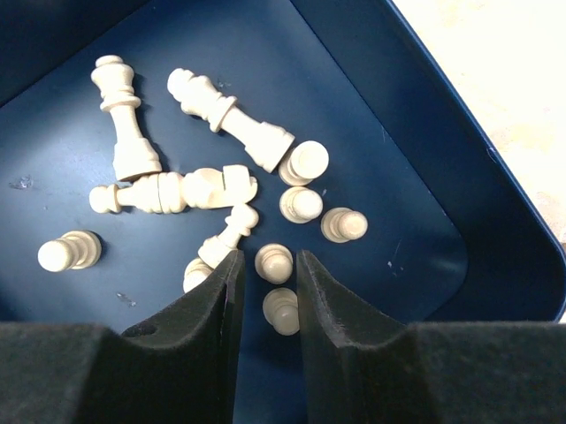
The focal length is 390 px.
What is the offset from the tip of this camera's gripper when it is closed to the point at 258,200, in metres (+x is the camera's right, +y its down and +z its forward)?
(-0.005, -0.023, 0.016)

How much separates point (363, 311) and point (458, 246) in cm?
10.9

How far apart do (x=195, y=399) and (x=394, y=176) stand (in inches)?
5.36

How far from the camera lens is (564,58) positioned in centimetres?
18.6

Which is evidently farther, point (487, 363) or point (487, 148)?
point (487, 148)

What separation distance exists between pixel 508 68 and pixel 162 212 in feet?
0.562

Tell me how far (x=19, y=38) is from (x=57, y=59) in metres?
0.023

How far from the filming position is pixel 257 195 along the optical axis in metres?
0.166

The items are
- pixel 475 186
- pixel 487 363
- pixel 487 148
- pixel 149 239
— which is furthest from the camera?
pixel 149 239

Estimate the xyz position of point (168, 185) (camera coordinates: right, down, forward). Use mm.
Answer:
(-44, -10, 148)

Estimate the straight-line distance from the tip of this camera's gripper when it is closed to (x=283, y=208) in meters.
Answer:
0.023

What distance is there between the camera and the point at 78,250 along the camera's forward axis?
14.3 cm

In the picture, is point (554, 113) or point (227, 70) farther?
point (554, 113)

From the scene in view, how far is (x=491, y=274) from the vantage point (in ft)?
0.523

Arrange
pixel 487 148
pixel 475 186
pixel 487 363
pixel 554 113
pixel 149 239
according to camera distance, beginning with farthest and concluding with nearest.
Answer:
pixel 554 113 → pixel 149 239 → pixel 475 186 → pixel 487 148 → pixel 487 363

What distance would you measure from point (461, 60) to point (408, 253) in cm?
9.3

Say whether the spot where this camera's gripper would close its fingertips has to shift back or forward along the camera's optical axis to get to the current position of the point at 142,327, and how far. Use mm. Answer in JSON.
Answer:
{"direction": "back", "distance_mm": 74}

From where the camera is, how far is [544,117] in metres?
0.185

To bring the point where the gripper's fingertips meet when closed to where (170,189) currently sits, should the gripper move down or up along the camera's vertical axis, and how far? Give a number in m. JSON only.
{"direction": "up", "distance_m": 0.026}

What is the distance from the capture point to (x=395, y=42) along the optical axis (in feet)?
0.404

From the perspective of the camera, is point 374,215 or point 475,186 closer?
point 475,186

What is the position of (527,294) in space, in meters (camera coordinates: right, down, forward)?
(0.086, 0.029, 0.136)

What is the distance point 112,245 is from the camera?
0.159m

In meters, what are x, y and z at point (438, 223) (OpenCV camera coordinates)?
(0.070, 0.005, 0.175)

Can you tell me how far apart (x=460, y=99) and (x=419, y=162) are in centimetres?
5.0

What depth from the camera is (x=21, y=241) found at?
0.155 metres

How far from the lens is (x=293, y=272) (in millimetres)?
166
